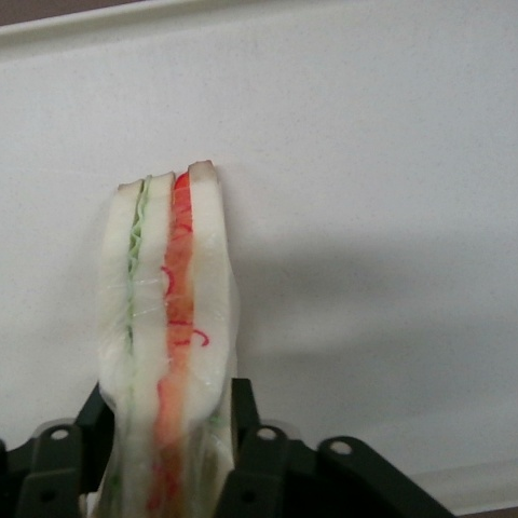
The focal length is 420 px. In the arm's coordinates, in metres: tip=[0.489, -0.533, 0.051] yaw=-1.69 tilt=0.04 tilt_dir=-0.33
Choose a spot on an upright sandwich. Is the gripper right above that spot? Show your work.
Upright sandwich: at (167, 325)
Spot straight below the gripper: (176, 398)
Offset right in the image ≈ 0.000 m
Offset up in the image ≈ 0.035 m
Image right, in the arm's axes = (cos(yaw), sin(yaw)) = (cos(-1.69), sin(-1.69)) = (-0.119, -0.993)
Image up, in the arm's axes = (-sin(yaw), cos(yaw)) = (0.993, -0.119)
Move = offset right * image right + offset up * image up = 0.000 * (-0.119, -0.993) + 0.035 * (0.993, -0.119) = (0.035, -0.004) m
Goal = tip + move = (0.489, -0.533) + (0.035, -0.004) = (0.524, -0.537) m
Length of the move = sqrt(0.035^2 + (-0.004)^2) = 0.035 m
Lined up (within 0.02 m)? 0.035 >= 0.02, so no
